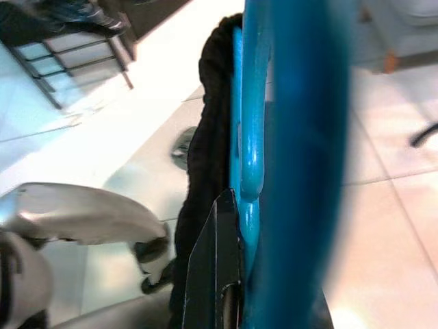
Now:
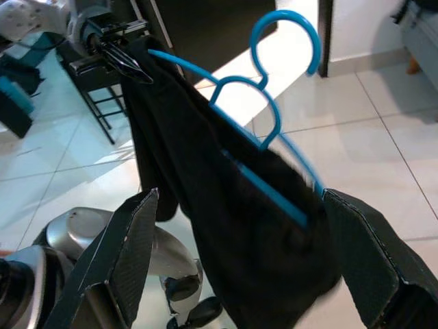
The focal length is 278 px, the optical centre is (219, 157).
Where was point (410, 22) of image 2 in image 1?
out of view
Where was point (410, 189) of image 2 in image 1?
[357, 137]
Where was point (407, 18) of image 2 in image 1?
out of view
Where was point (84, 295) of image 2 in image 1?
on the gripper
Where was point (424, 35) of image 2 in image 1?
out of view
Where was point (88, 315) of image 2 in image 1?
on the gripper
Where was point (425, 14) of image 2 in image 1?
out of view
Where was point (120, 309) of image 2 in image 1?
on the gripper
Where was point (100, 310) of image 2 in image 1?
on the gripper
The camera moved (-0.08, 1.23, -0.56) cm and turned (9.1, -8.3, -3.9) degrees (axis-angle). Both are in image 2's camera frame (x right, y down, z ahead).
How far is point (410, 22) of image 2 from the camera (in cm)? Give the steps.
In image 1: out of view, so can't triangulate
Depth ≈ 100.9 cm
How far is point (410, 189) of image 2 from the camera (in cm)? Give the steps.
In image 1: (357, 137)
Lens distortion: small
Without the rotation = (357, 137) rotated by (-9.1, 8.3, 3.9) degrees = (412, 193)
Parallax in y = 193 − 189 = 4 px, too small to triangulate
Depth ≈ 88.6 cm
